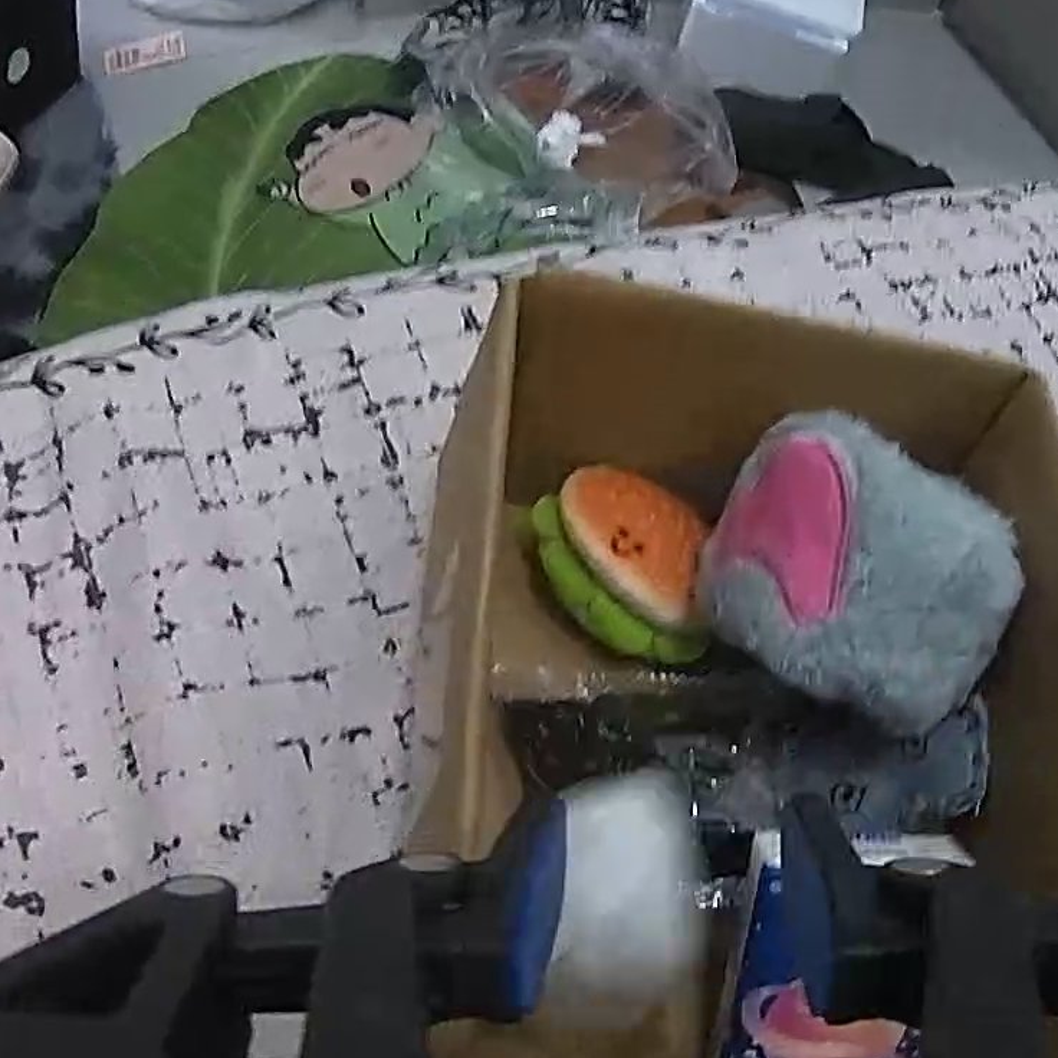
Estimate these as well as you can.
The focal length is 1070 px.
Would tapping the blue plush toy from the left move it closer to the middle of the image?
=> no
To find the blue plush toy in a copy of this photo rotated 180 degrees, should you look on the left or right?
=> left
